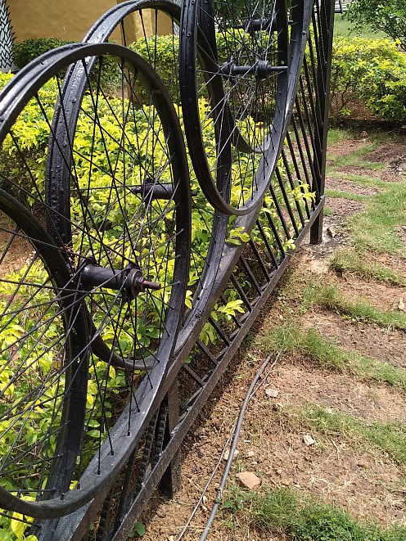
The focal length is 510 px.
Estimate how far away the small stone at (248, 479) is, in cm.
204.9
